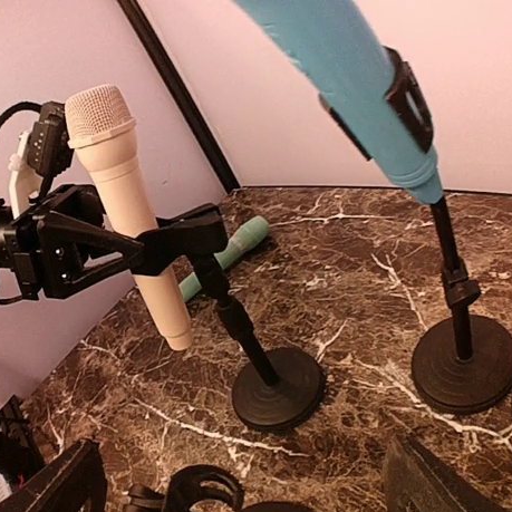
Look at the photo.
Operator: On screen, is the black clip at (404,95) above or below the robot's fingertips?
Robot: above
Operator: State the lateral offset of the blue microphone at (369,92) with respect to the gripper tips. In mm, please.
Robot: right: 47 millimetres
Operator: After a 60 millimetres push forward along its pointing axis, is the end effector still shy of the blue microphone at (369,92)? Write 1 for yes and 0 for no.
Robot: 1
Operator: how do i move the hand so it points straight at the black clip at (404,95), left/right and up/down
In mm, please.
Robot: right: 63 millimetres, then up: 92 millimetres
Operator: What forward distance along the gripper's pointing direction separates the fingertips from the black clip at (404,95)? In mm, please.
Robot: 87 millimetres
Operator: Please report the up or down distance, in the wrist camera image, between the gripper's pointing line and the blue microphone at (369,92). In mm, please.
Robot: up: 92 millimetres
